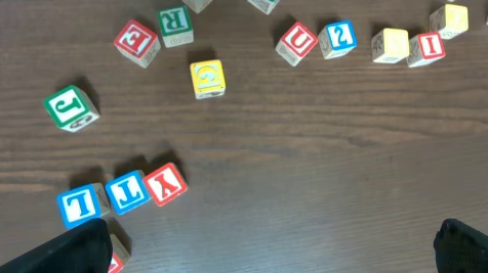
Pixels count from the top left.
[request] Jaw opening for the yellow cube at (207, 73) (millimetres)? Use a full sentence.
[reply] The yellow cube at (207, 73) has a width of 30 millimetres.
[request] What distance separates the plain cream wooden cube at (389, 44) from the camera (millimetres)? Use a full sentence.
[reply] The plain cream wooden cube at (389, 44) sits 366 millimetres from the camera.
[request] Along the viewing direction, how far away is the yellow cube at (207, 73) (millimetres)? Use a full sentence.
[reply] In this image, the depth of the yellow cube at (207, 73) is roughly 324 millimetres.
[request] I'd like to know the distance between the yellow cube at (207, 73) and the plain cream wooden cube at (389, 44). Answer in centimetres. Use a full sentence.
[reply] Measured in 3D, the distance from the yellow cube at (207, 73) to the plain cream wooden cube at (389, 44) is 20.0 centimetres.
